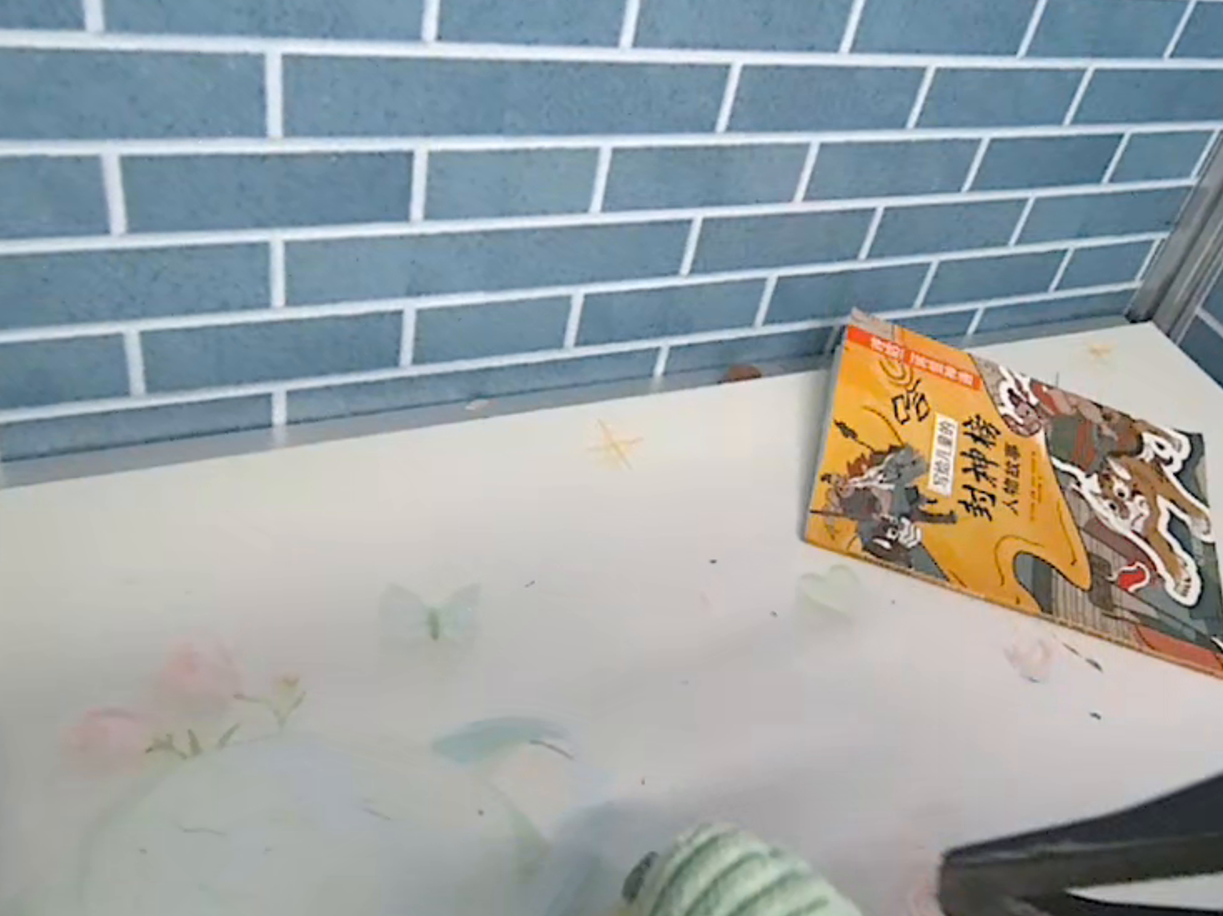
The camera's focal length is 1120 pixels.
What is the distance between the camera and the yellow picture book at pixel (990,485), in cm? About 61.9 cm.
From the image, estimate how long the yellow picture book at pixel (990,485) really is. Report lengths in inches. About 9.0 in.
